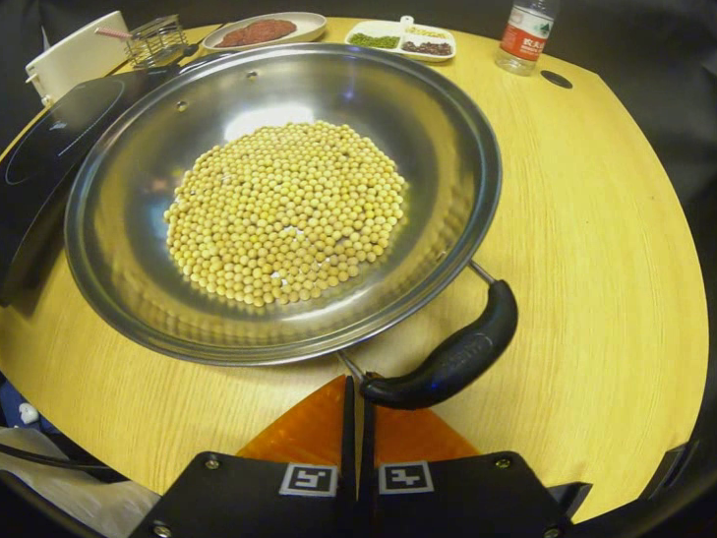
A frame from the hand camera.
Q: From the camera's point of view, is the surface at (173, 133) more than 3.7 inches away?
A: Yep
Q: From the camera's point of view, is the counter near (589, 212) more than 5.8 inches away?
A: Yep
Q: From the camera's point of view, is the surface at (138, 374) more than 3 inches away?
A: Yep
